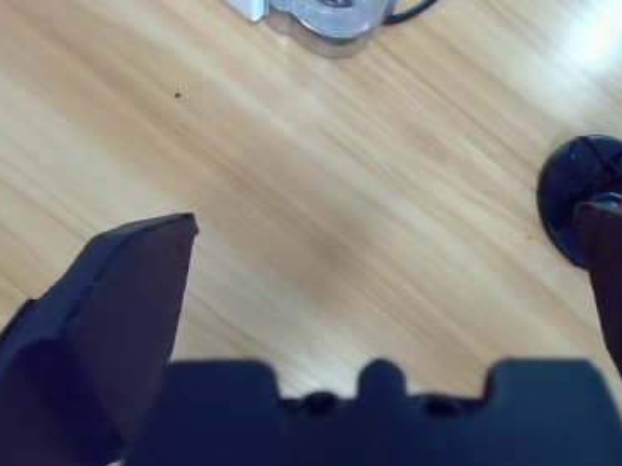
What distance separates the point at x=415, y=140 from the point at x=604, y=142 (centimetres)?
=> 15cm
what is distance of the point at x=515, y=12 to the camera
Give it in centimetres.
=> 39cm
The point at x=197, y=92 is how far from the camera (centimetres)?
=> 35cm
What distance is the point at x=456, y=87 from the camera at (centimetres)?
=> 37cm
